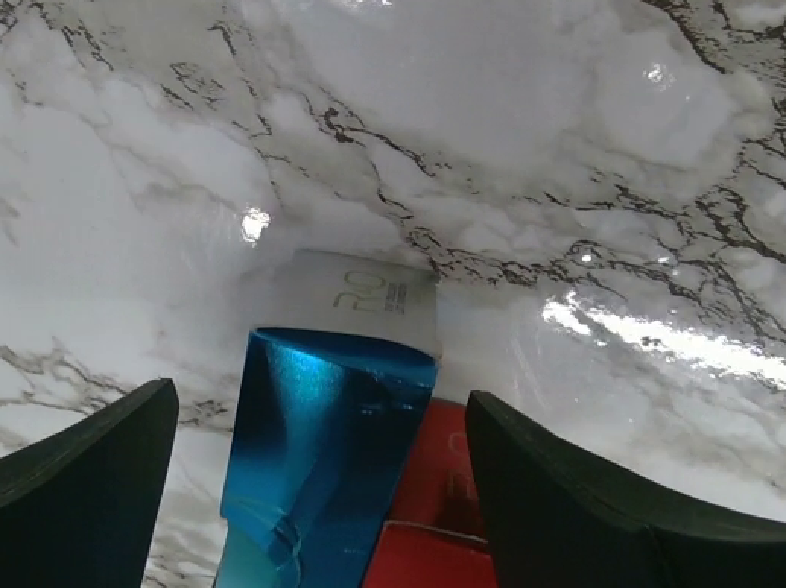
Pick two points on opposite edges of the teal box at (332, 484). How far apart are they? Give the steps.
True size ~ 3.8 cm
Opposite edges: (230, 465), (391, 495)
Apparent size = sqrt((391 - 230)**2 + (495 - 465)**2) = 164 px
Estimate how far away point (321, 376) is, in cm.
12.1
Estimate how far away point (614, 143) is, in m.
0.14
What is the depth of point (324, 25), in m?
0.14
